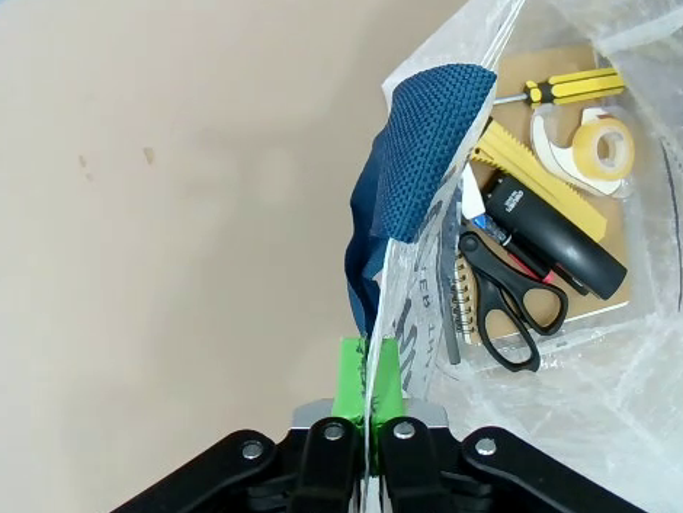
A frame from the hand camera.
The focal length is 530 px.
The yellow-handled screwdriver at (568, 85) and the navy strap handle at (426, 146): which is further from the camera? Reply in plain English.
For the yellow-handled screwdriver at (568, 85) versus the navy strap handle at (426, 146), the deeper object is the yellow-handled screwdriver.
